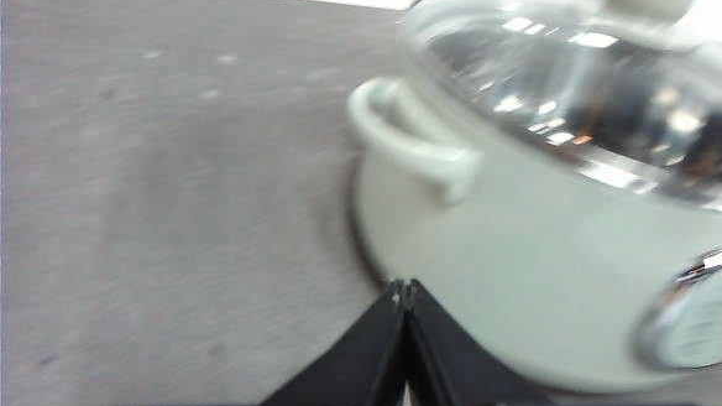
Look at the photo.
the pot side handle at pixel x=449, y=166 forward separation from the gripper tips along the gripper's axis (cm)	11.0
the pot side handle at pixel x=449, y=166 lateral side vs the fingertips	right
